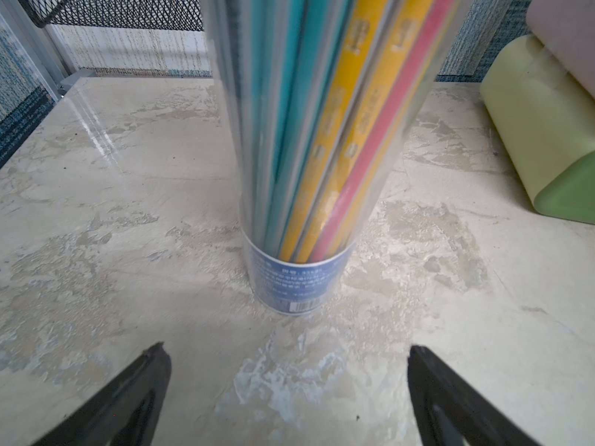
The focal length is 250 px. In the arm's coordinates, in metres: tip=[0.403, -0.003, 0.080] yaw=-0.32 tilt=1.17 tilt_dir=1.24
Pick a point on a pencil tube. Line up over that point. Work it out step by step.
Pencil tube: pixel (365, 23)
Going straight down, the gripper lands at: (287, 386)
Offset right in the image ≈ 0.011 m
Offset up in the image ≈ 0.037 m
Image right, in the arm's axes = (cos(yaw), sin(yaw)) = (cos(-0.32), sin(-0.32)) = (0.949, -0.315)
Image up, in the arm's axes = (-sin(yaw), cos(yaw)) = (0.315, 0.949)
Move = offset right × image right + offset up × image up = 0.011 × (0.949, -0.315) + 0.037 × (0.315, 0.949) = (0.022, 0.032) m
Target = tip + move = (0.403, -0.003) + (0.022, 0.032) = (0.425, 0.029) m
Length of the move = √(0.022² + 0.032²) = 0.039 m
Lined up before moving (within 0.02 m)? 0.039 ≥ 0.02, so no
